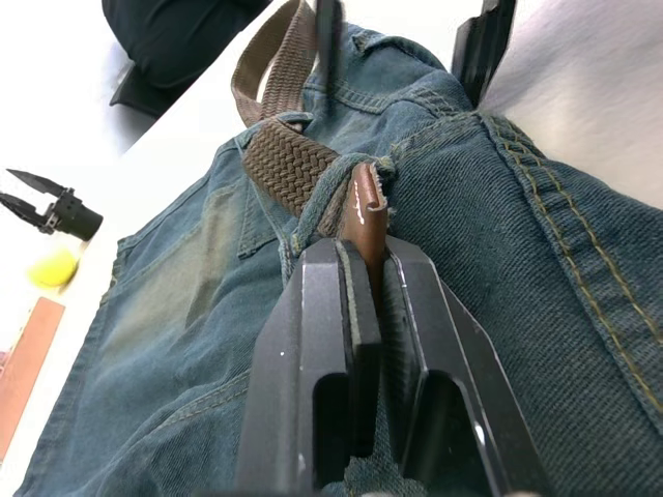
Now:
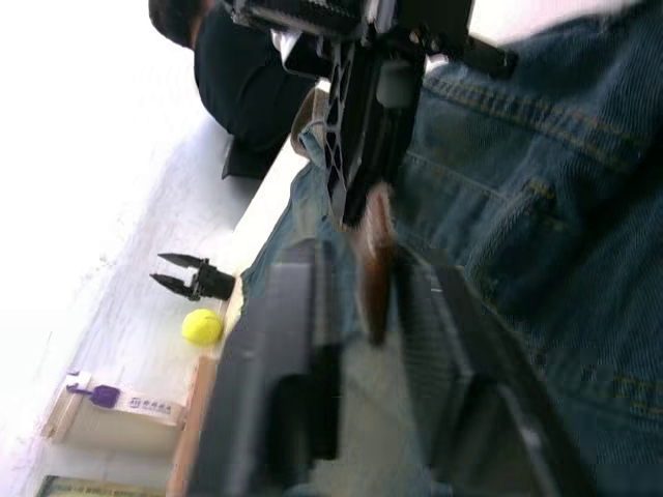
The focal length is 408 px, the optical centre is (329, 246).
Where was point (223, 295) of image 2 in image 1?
[83, 234]
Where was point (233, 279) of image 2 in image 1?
[101, 218]
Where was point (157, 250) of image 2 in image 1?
[8, 165]
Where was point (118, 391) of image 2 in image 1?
out of view
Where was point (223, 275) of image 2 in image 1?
[89, 212]
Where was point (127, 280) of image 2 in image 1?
out of view
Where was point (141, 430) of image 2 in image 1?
out of view
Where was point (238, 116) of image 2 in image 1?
[144, 40]
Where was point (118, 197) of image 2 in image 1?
out of view
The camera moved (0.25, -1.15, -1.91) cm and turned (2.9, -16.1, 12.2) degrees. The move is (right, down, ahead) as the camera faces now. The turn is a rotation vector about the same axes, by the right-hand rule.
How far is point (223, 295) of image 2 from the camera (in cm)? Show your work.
In image 1: (83, 234)
Lens distortion: small
With the camera's turn undone = (83, 234) rotated by (-2.9, 16.1, -12.2) degrees = (223, 290)
Parallax in y = 290 - 295 = -5 px, too small to triangulate
Depth ~ 72.9 cm
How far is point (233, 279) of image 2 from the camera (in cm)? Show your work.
In image 1: (101, 218)
Lens distortion: small
With the camera's turn undone = (101, 218) rotated by (-2.9, 16.1, -12.2) degrees = (235, 273)
Parallax in y = 273 - 279 = -6 px, too small to triangulate
Depth ~ 74.6 cm
